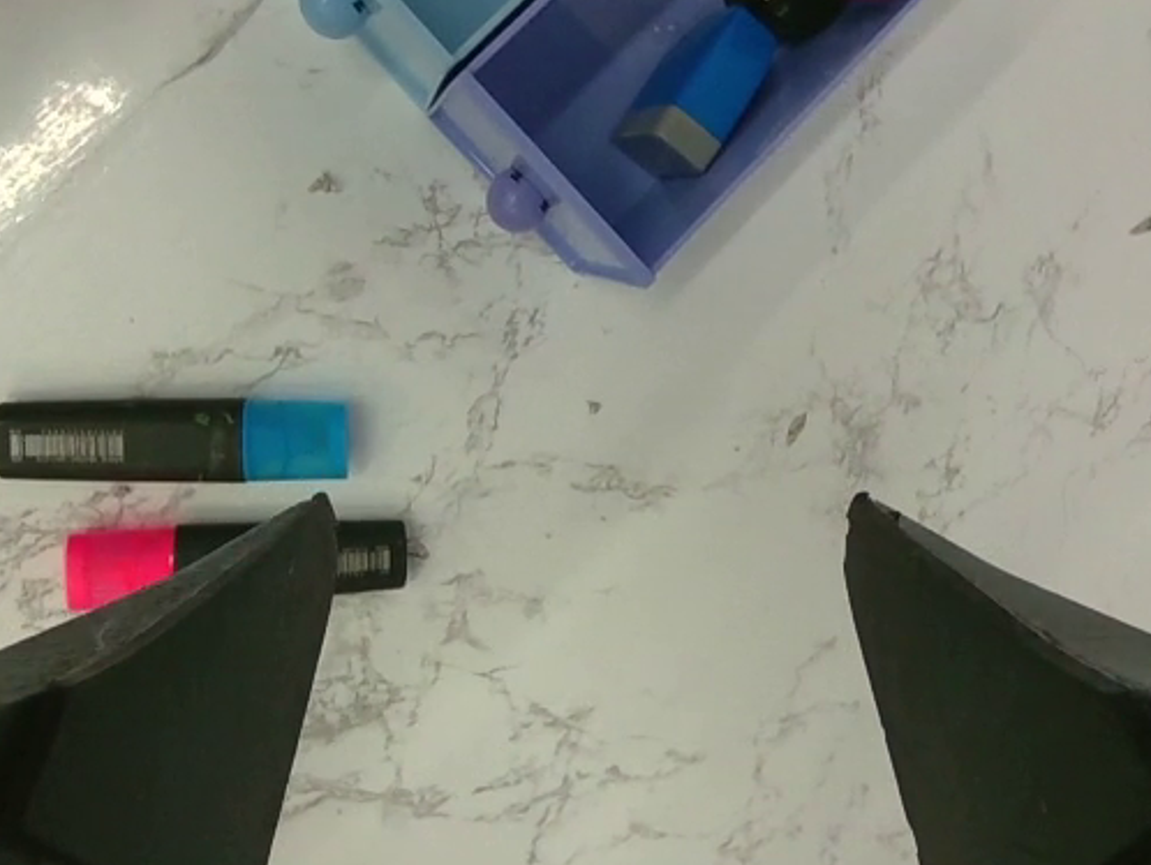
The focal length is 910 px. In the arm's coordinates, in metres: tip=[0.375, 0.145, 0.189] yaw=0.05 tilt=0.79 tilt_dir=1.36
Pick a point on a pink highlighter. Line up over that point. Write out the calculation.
Pink highlighter: pixel (119, 563)
Where the gripper would land: (464, 403)
Offset right in the image: about -0.110 m
Offset up in the image: about -0.046 m
Image right, in the arm's axes = (cos(yaw), sin(yaw)) = (cos(0.05), sin(0.05)) = (0.999, 0.050)
Image up, in the arm's axes = (-sin(yaw), cos(yaw)) = (-0.050, 0.999)
Move = offset right * image right + offset up * image up = -0.110 * (0.999, 0.050) + (-0.046) * (-0.050, 0.999) = (-0.108, -0.051) m
Target = tip + move = (0.375, 0.145) + (-0.108, -0.051) = (0.267, 0.094) m
Distance to move = sqrt((-0.108)^2 + (-0.051)^2) = 0.119 m
Lined up before the move (within 0.02 m)? 0.119 >= 0.02, so no
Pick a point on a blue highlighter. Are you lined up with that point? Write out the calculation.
Blue highlighter: pixel (165, 440)
Where the gripper would land: (464, 403)
Offset right in the image: about -0.094 m
Offset up in the image: about -0.006 m
Image right, in the arm's axes = (cos(yaw), sin(yaw)) = (cos(0.05), sin(0.05)) = (0.999, 0.050)
Image up, in the arm's axes = (-sin(yaw), cos(yaw)) = (-0.050, 0.999)
Move = offset right * image right + offset up * image up = -0.094 * (0.999, 0.050) + (-0.006) * (-0.050, 0.999) = (-0.094, -0.011) m
Target = tip + move = (0.375, 0.145) + (-0.094, -0.011) = (0.281, 0.134) m
Distance to move = sqrt((-0.094)^2 + (-0.011)^2) = 0.095 m
Lined up (within 0.02 m)? 0.095 >= 0.02, so no
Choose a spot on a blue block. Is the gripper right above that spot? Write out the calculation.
Blue block: pixel (694, 91)
Where the gripper would land: (464, 403)
Offset right in the image: about 0.065 m
Offset up in the image: about 0.099 m
Image right, in the arm's axes = (cos(yaw), sin(yaw)) = (cos(0.05), sin(0.05)) = (0.999, 0.050)
Image up, in the arm's axes = (-sin(yaw), cos(yaw)) = (-0.050, 0.999)
Move = offset right * image right + offset up * image up = 0.065 * (0.999, 0.050) + 0.099 * (-0.050, 0.999) = (0.060, 0.102) m
Target = tip + move = (0.375, 0.145) + (0.060, 0.102) = (0.435, 0.247) m
Distance to move = sqrt(0.060^2 + 0.102^2) = 0.118 m
Lined up (within 0.02 m)? 0.118 >= 0.02, so no
